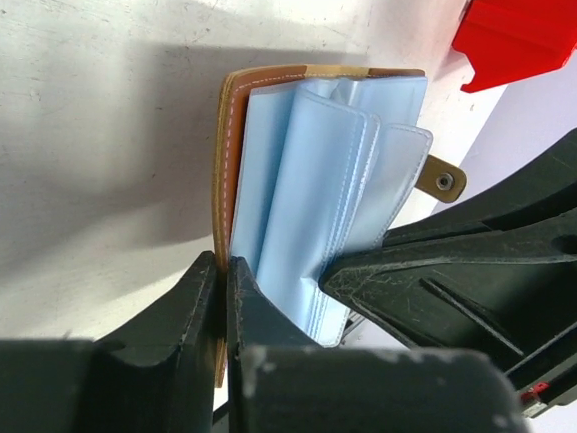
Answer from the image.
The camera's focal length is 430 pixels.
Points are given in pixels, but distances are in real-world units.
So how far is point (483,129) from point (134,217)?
Roughly 72.9 centimetres.
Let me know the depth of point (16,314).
Roughly 13.4 centimetres.
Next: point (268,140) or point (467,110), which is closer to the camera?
Point (268,140).
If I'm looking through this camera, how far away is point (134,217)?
Roughly 15.7 centimetres.
